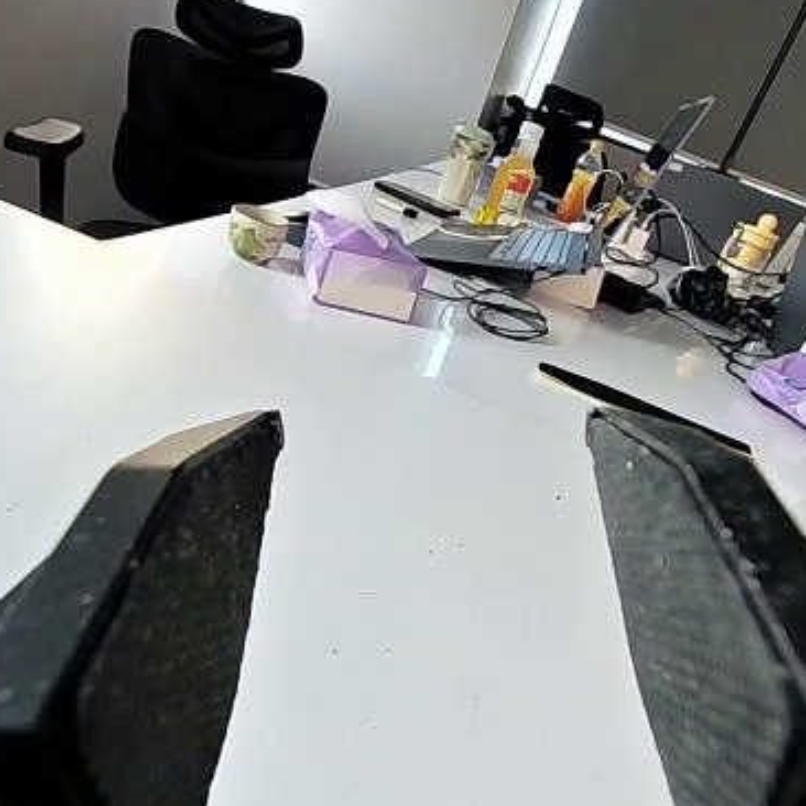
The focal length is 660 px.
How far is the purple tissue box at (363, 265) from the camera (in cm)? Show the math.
Real size ≈ 6.7 cm
Opposite edges: (353, 309), (370, 236)
Apparent size = √((370 − 353)² + (309 − 236)²) = 75 px
Depth = focal length × real size ÷ apparent size = 660 × 6.7 ÷ 75 = 59.0 cm
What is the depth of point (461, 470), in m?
0.426
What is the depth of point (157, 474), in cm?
7.1
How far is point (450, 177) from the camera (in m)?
1.253
